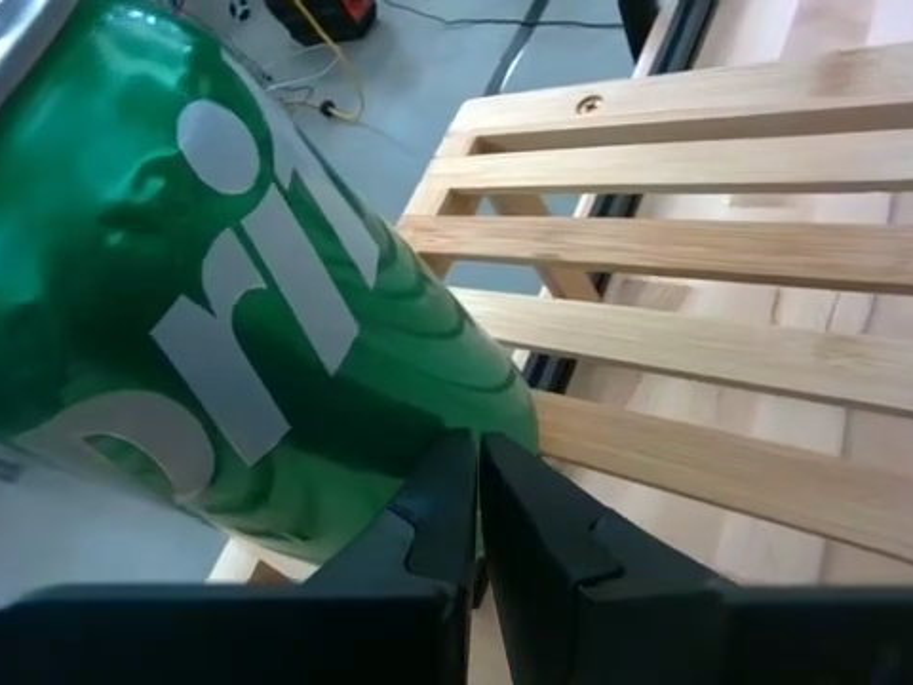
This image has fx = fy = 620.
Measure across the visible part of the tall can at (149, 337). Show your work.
Real size ≈ 6.2 cm
Opposite edges: (32, 452), (326, 165)
Size in pixels = sqrt((326 - 32)^2 + (452 - 165)^2) = 411 px
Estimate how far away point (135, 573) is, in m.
1.779
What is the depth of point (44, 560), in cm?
205.4
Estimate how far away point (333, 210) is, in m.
0.104
